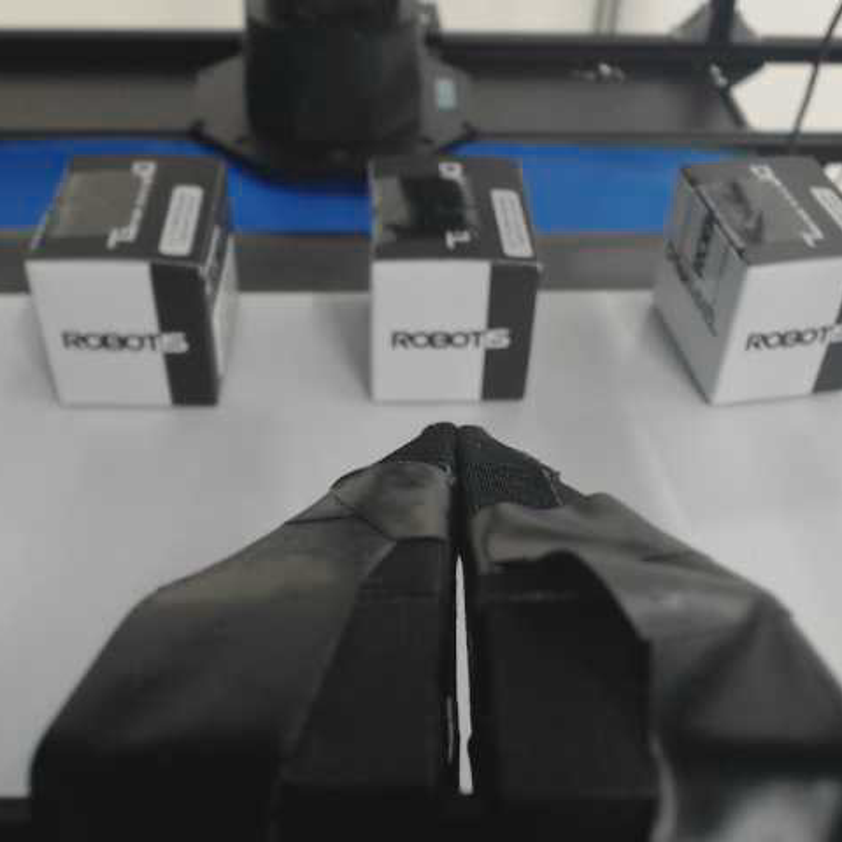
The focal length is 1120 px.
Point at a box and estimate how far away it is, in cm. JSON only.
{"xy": [772, 272], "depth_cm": 32.5}
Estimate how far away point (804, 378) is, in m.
0.359
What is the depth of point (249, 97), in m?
0.761
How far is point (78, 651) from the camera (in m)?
0.273
